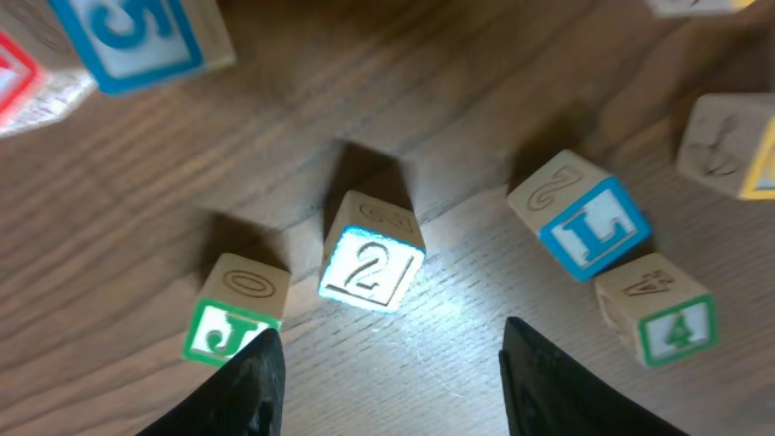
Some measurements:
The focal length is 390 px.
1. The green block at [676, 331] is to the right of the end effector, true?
yes
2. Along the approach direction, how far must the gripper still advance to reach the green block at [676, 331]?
51 millimeters
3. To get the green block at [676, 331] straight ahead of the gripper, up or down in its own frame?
down
